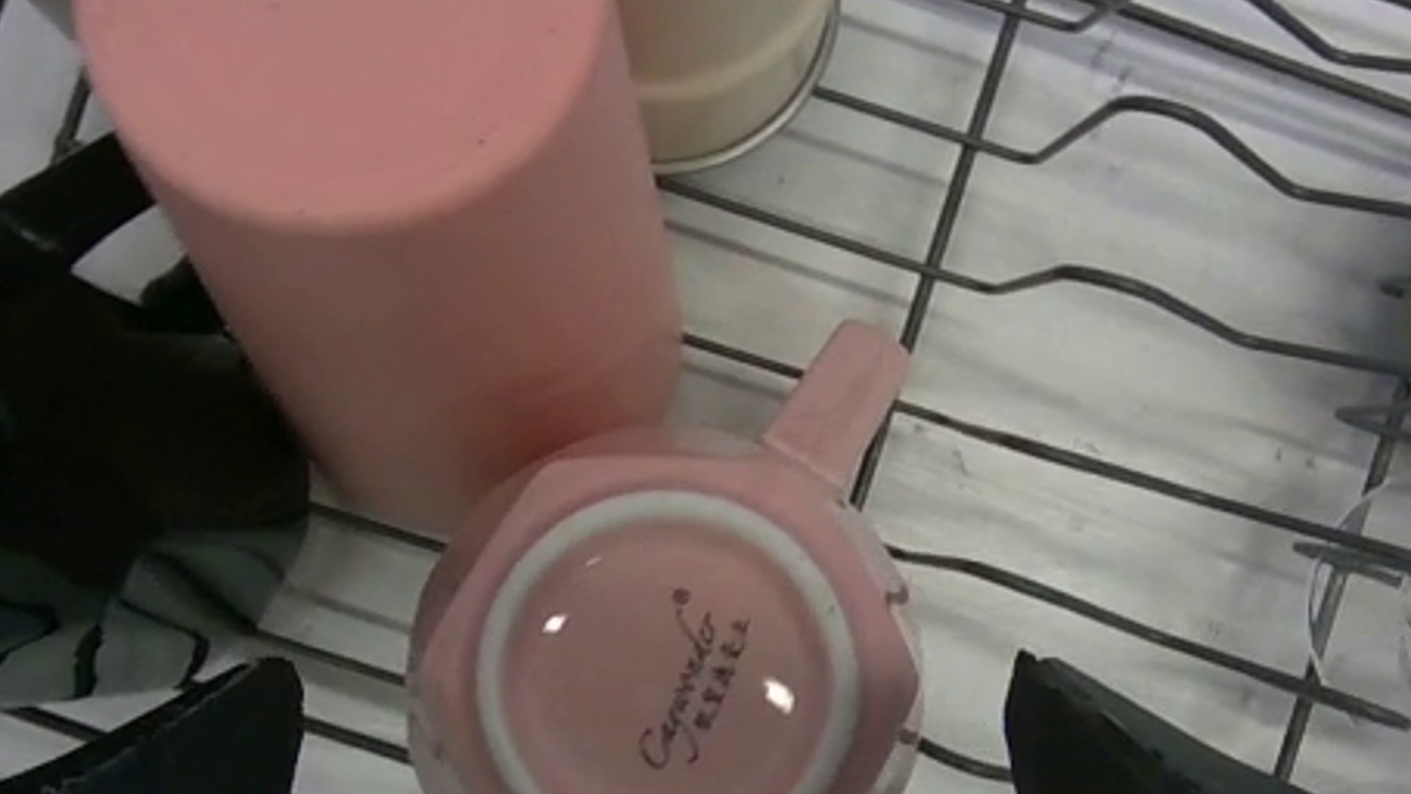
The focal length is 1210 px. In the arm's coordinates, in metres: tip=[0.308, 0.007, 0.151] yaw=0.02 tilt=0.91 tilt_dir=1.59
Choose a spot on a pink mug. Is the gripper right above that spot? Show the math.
Pink mug: at (662, 677)
Going straight down, the gripper lands at: (641, 745)
Gap right in the image ≈ 0.003 m
Gap up in the image ≈ 0.008 m
Image right, in the arm's axes = (cos(yaw), sin(yaw)) = (cos(0.02), sin(0.02)) = (1.000, 0.020)
Image up, in the arm's axes = (-sin(yaw), cos(yaw)) = (-0.020, 1.000)
Move = gap right * image right + gap up * image up = 0.003 * (1.000, 0.020) + 0.008 * (-0.020, 1.000) = (0.003, 0.008) m
Goal = tip + move = (0.308, 0.007) + (0.003, 0.008) = (0.311, 0.015) m
Length of the move = sqrt(0.003^2 + 0.008^2) = 0.009 m
Lined up (within 0.02 m)? 0.009 < 0.02, so yes
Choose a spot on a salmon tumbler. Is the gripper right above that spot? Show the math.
Salmon tumbler: at (395, 165)
Going straight down, the gripper lands at: (641, 745)
Gap right in the image ≈ -0.027 m
Gap up in the image ≈ 0.066 m
Image right, in the arm's axes = (cos(yaw), sin(yaw)) = (cos(0.02), sin(0.02)) = (1.000, 0.020)
Image up, in the arm's axes = (-sin(yaw), cos(yaw)) = (-0.020, 1.000)
Move = gap right * image right + gap up * image up = -0.027 * (1.000, 0.020) + 0.066 * (-0.020, 1.000) = (-0.028, 0.065) m
Goal = tip + move = (0.308, 0.007) + (-0.028, 0.065) = (0.280, 0.072) m
Length of the move = sqrt((-0.028)^2 + 0.065^2) = 0.071 m
Lined up (within 0.02 m)? 0.071 >= 0.02, so no
